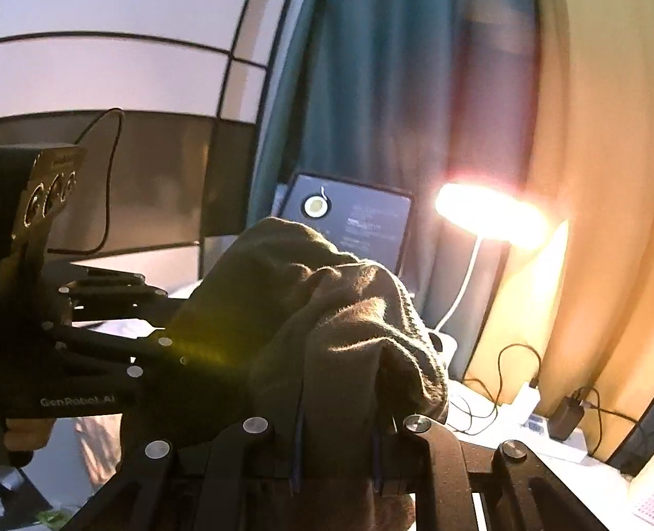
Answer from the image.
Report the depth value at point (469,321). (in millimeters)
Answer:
529 mm
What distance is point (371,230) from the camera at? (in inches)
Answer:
21.6 in
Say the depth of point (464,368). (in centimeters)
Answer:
55.7 cm
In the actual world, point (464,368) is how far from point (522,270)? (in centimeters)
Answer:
22.9 cm
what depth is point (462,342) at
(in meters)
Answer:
0.547 m
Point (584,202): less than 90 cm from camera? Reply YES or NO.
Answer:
YES
